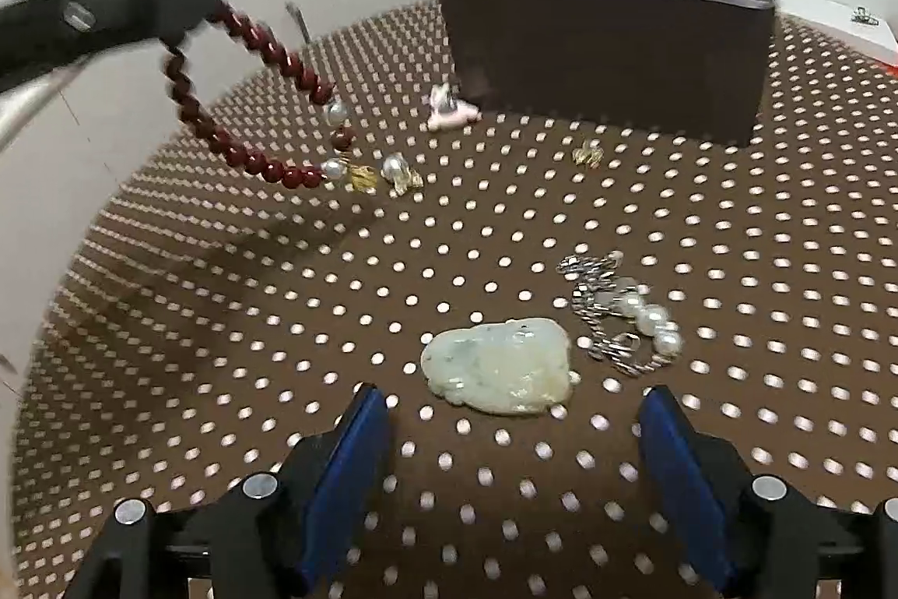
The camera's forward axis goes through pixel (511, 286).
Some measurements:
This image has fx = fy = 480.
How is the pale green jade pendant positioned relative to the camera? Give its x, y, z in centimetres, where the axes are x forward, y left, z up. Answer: (13.5, 0.3, -2.6)
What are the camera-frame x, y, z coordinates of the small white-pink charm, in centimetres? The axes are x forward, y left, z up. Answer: (22.4, 3.0, 8.0)
